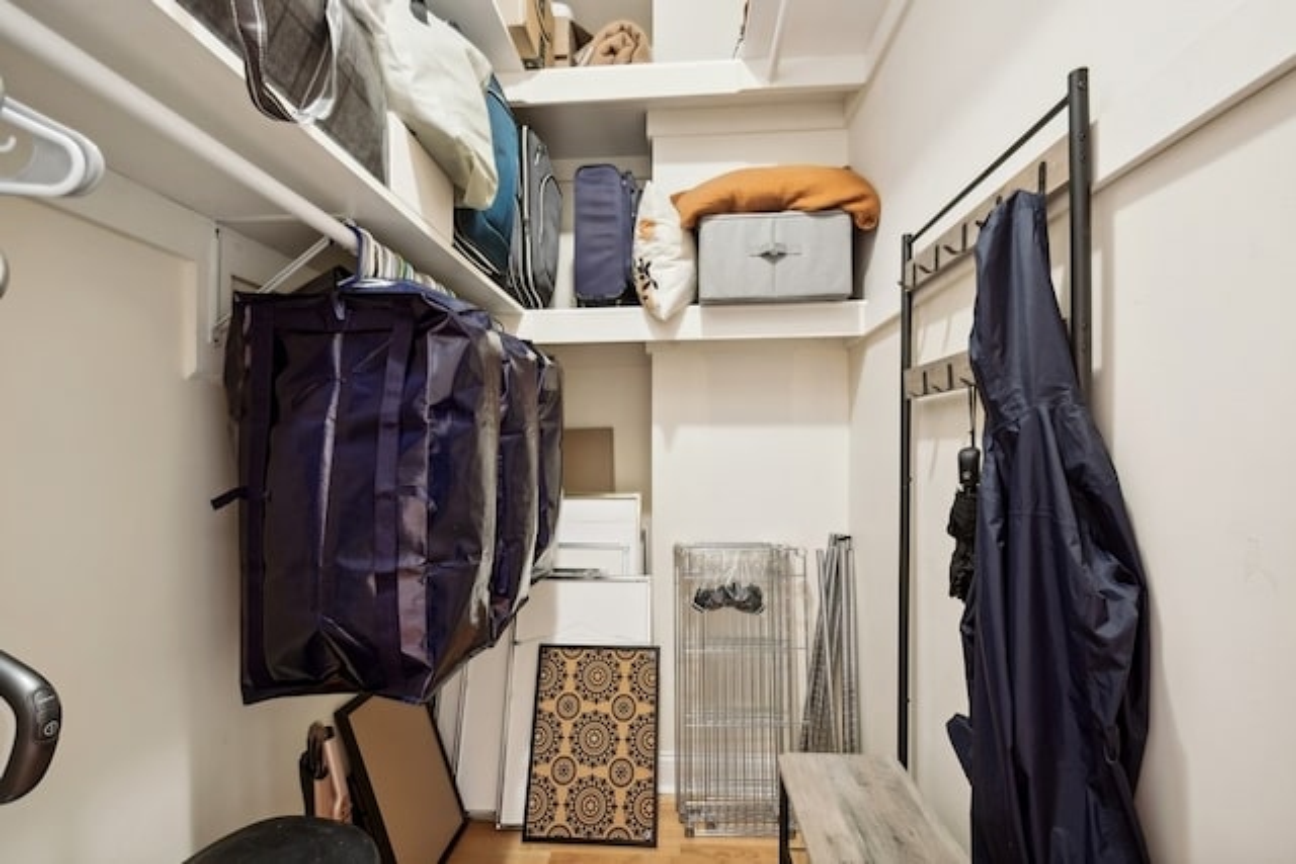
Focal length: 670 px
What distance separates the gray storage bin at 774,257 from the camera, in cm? The gray storage bin at 774,257 is at a depth of 199.5 centimetres.
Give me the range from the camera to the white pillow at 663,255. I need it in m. The distance from the camera to the white pillow at 663,255 is 2.066 metres.
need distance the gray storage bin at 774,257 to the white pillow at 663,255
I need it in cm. Between the gray storage bin at 774,257 and the white pillow at 663,255, the distance is 34.1 centimetres.
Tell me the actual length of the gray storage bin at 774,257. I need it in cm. End to end, the gray storage bin at 774,257 spans about 45.7 centimetres.
